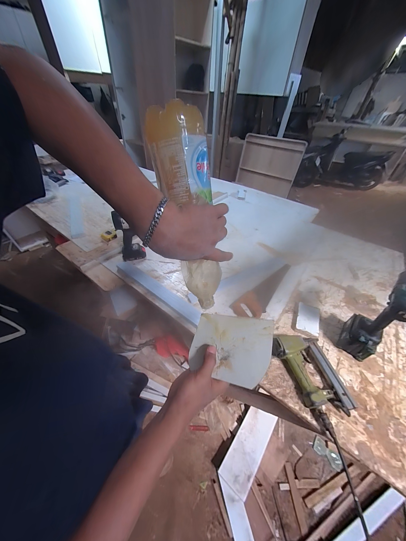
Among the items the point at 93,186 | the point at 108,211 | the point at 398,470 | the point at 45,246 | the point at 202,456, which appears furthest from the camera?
the point at 45,246

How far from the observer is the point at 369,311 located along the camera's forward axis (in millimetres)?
781

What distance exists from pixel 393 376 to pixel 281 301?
1.310ft

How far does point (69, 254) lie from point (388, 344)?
1443mm

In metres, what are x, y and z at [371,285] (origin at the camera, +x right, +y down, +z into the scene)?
(0.825, 0.072, 0.898)

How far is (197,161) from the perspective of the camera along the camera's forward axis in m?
0.25

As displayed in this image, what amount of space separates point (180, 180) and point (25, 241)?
276.8 cm

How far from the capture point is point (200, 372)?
0.30 m

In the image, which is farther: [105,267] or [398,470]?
[105,267]

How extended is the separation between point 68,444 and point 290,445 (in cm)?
123.6

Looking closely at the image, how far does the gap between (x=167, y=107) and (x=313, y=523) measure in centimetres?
158.2

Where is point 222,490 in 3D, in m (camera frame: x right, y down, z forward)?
(0.095, 1.061, 0.887)

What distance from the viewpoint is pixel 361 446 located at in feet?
1.53

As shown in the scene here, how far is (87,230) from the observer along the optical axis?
3.586ft

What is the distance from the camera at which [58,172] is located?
166.5cm

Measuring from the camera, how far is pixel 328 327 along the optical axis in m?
0.72

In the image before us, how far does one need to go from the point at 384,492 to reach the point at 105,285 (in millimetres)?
1686

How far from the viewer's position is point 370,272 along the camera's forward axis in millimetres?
964

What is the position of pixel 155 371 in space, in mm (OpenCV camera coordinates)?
(-334, 712, 1298)

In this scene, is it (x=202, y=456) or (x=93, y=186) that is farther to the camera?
(x=202, y=456)

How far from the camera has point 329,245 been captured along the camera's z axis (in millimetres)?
1143

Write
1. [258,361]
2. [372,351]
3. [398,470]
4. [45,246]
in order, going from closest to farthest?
[258,361]
[398,470]
[372,351]
[45,246]

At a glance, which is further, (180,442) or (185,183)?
(180,442)
